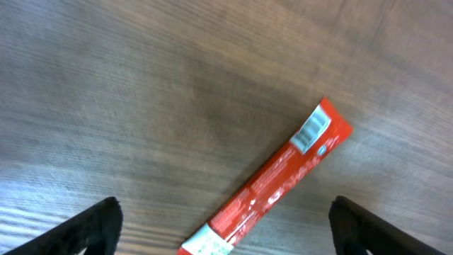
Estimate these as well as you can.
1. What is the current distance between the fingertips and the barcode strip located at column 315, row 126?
~3.9 in
